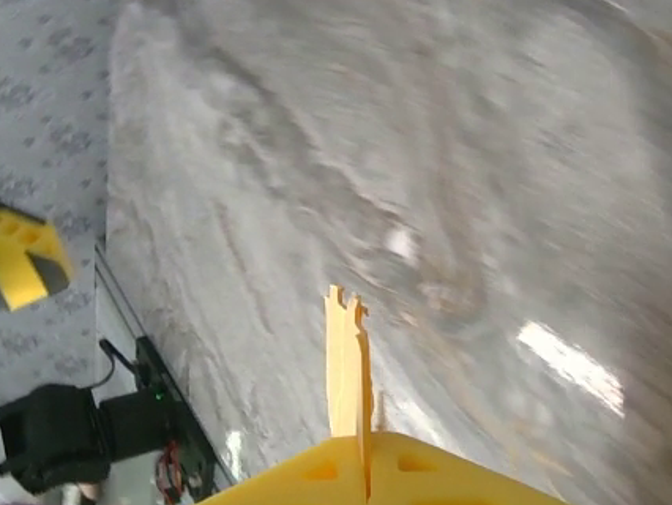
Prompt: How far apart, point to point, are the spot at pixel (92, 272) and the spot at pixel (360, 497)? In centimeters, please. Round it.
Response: 85

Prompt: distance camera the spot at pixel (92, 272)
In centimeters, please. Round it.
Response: 86

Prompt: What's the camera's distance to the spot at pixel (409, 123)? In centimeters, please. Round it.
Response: 29

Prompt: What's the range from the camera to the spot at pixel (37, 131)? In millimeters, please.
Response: 733

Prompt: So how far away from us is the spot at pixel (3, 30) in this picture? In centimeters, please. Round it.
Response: 67

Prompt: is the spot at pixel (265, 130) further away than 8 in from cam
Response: yes

